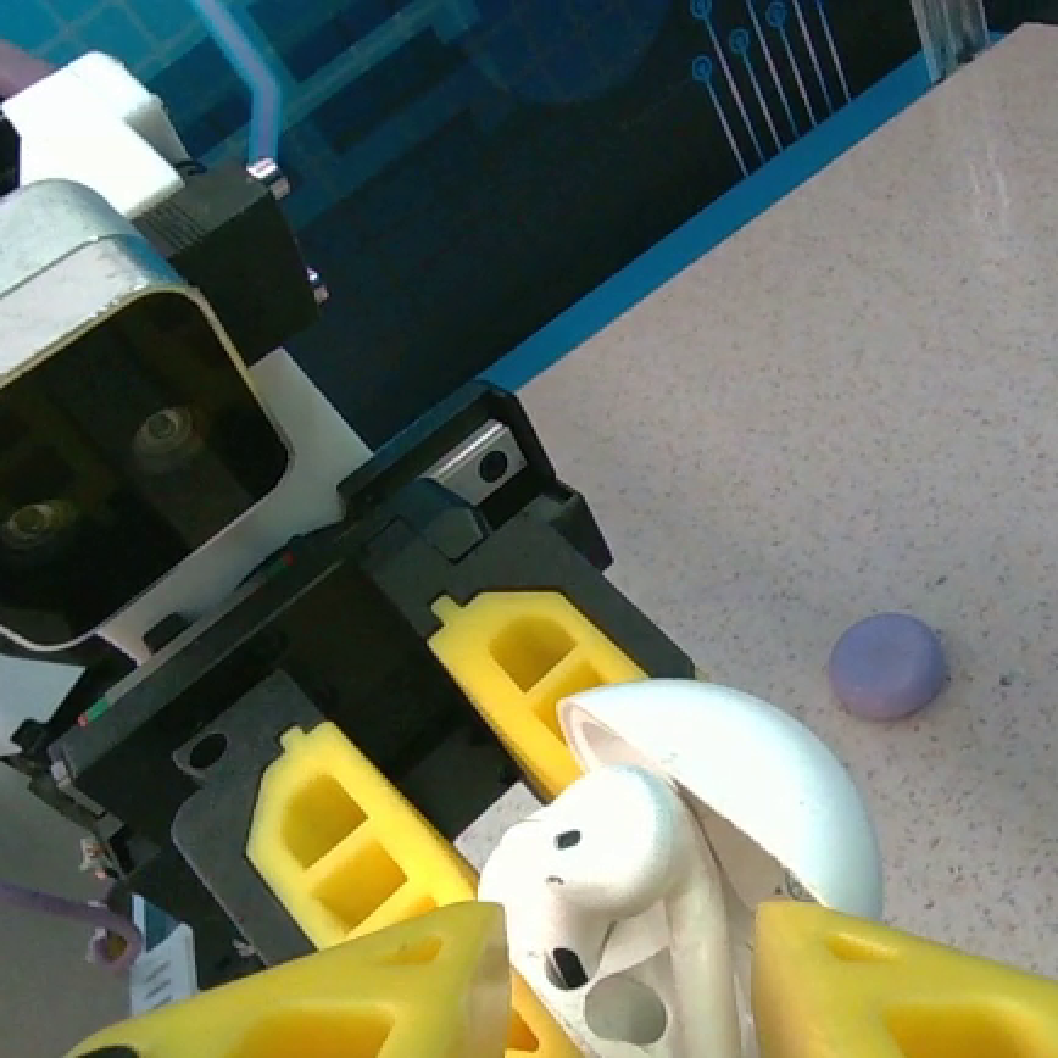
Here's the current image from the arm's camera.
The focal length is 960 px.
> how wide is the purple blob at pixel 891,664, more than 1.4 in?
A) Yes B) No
A
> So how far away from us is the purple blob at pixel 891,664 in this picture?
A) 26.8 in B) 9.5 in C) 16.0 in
C
